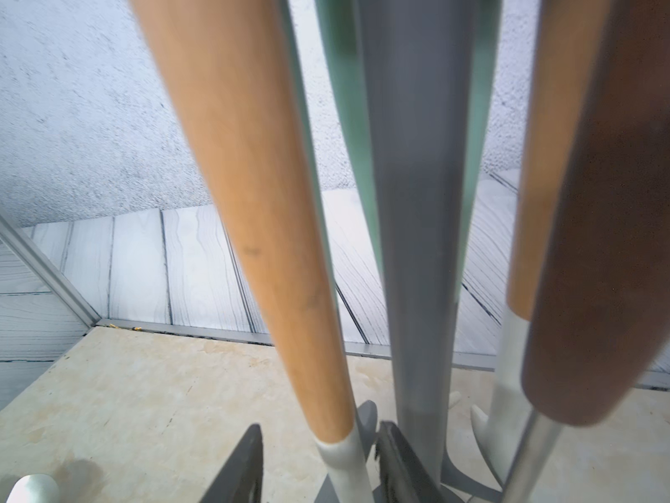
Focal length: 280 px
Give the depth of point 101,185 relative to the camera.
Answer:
Around 46 cm
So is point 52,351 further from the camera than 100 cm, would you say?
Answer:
No
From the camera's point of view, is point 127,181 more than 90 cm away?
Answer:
No
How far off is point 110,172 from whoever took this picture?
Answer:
Around 44 cm
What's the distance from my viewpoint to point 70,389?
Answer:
Around 50 cm
